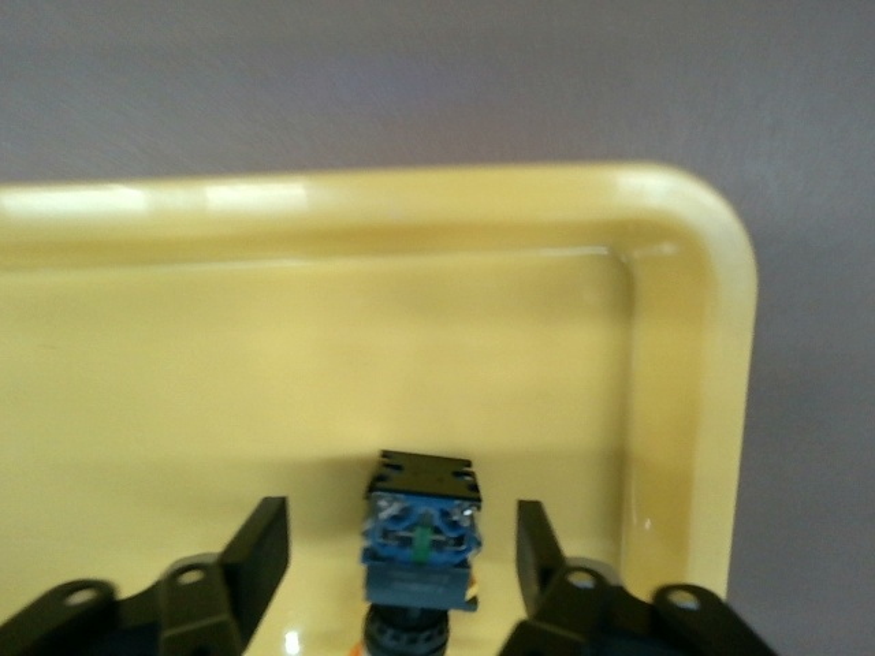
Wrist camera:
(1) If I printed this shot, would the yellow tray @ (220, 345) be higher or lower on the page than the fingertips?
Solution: higher
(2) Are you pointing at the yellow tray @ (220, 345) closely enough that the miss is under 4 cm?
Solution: no
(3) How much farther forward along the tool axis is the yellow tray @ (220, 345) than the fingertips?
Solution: about 0.7 in
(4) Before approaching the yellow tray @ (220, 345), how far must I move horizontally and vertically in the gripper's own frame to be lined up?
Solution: left: 2.4 in / up: 2.1 in
